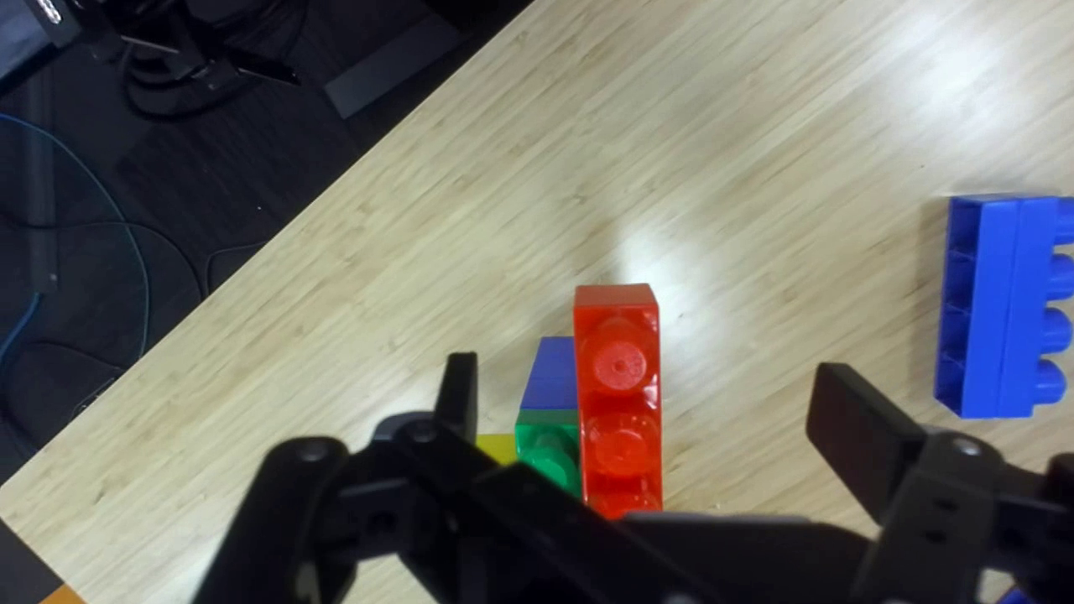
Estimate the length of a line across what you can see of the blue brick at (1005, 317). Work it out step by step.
Real size ≈ 12.7 cm
Endpoints: (998, 417), (1015, 198)
Apparent size = √((1015 - 998)² + (417 - 198)²) = 220 px
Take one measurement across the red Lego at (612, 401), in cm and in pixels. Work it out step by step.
Real size ≈ 3.0 cm
Endpoints: (578, 402), (660, 400)
Apparent size = √((660 - 578)² + (402 - 400)²) = 82 px
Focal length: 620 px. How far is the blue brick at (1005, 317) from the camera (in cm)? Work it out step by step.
Depth = focal length × real size / apparent size = 620 × 12.7 / 220 = 35.8 cm
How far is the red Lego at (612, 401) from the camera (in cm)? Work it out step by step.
Depth = focal length × real size / apparent size = 620 × 3.0 / 82 = 22.7 cm
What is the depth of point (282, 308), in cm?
41.1
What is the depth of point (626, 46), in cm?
34.7
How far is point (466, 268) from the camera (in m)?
0.392
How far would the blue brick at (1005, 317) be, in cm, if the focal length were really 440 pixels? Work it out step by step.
Depth = focal length × real size / apparent size = 440 × 12.7 / 220 = 25.4 cm
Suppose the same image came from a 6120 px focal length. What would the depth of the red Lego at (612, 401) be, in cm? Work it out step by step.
Depth = focal length × real size / apparent size = 6120 × 3.0 / 82 = 223.9 cm
